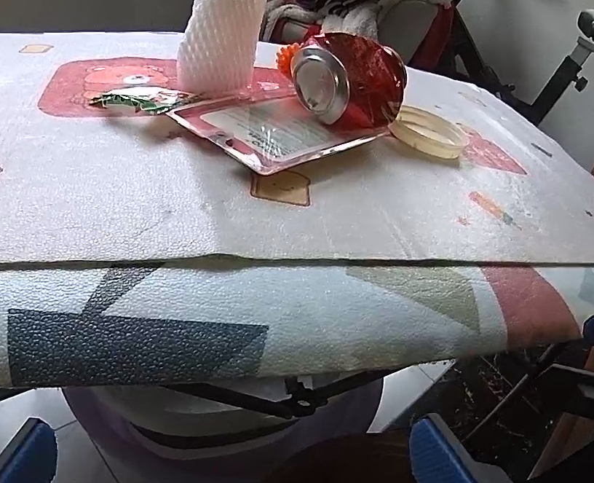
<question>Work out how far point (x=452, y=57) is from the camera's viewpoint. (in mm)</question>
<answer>1456 mm</answer>
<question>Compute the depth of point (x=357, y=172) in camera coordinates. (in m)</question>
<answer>0.342 m</answer>
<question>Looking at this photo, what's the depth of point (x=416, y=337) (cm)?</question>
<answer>22.8 cm</answer>
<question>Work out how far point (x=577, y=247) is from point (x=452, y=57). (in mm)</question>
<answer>1321 mm</answer>
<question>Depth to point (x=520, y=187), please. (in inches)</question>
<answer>16.4 in</answer>
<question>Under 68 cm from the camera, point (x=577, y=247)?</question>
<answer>yes</answer>
